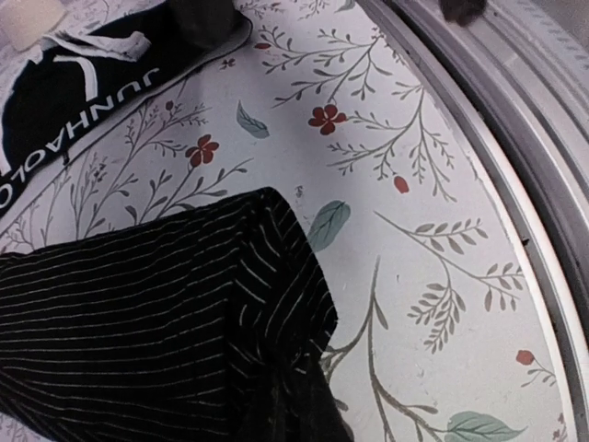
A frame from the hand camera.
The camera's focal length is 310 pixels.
What is the depth value of the spot at pixel x=51, y=300 (cm)? Leave out the unit.
=> 11.9
Figure out whether the spot at pixel x=515, y=335 or the spot at pixel x=375, y=170 is nearer the camera.
=> spot at pixel x=515, y=335
Between the spot at pixel x=135, y=150 and the spot at pixel x=515, y=335, what's the distance (cm)? Leave out the unit.
=> 20.1
